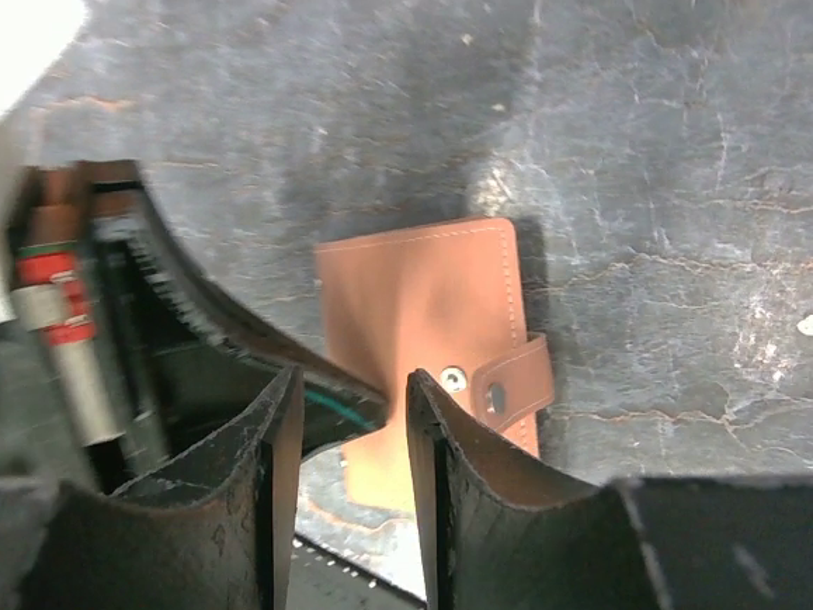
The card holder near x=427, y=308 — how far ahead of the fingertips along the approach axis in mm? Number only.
40
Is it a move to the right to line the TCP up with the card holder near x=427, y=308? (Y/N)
Y
